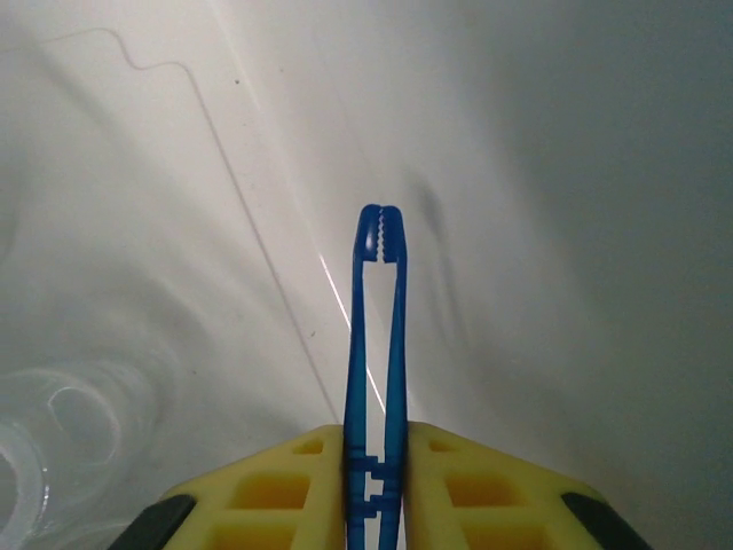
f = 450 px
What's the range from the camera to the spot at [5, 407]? 159 millimetres.
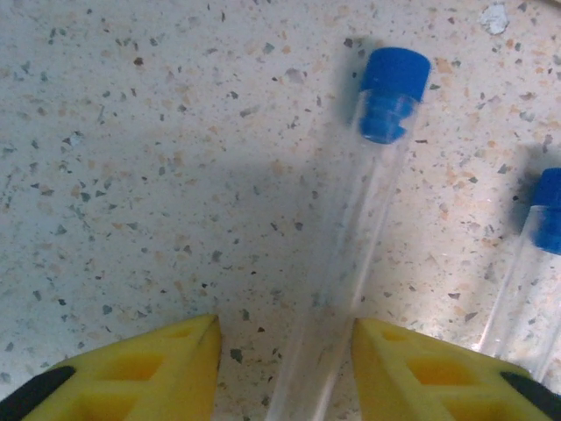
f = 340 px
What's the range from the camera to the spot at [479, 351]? 96 millimetres.
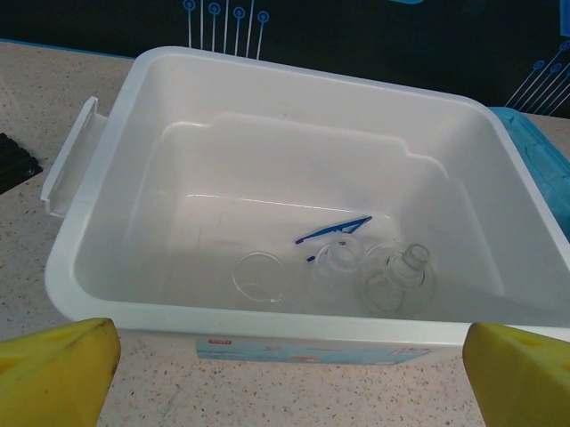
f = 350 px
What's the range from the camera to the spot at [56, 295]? 160 millimetres.
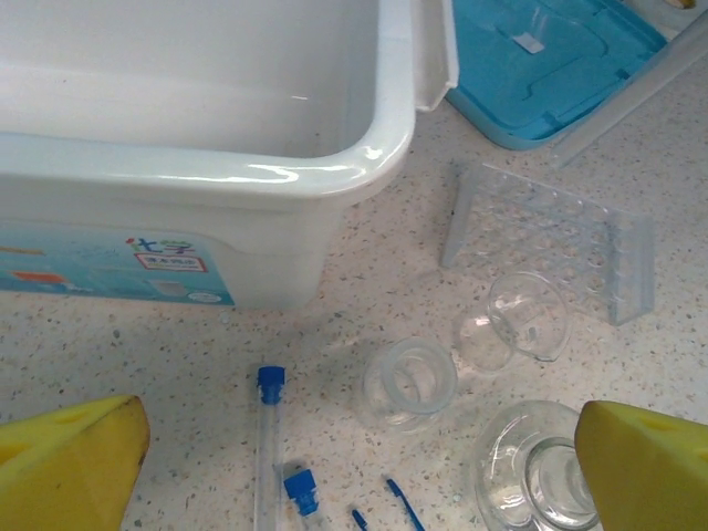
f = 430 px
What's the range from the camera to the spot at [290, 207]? 121 millimetres.
